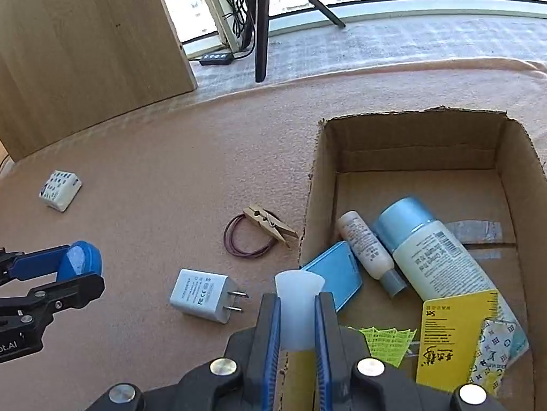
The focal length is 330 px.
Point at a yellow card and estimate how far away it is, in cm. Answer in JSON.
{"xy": [453, 337], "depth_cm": 17.6}
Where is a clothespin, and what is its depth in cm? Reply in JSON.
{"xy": [269, 224], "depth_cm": 28.0}
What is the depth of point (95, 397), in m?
0.236
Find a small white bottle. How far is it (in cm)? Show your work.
Location: (367, 246)
Endpoints: (343, 214), (398, 292)
Apparent span = √((398 - 343)² + (292 - 214)²) = 95 px
Physical span ≈ 7.1 cm
Depth = focal length · physical span / apparent span = 330 · 7.1 / 95 = 24.7 cm
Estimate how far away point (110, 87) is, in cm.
47.5
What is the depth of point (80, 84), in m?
0.466
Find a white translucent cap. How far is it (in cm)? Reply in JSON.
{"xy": [298, 307], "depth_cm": 11.7}
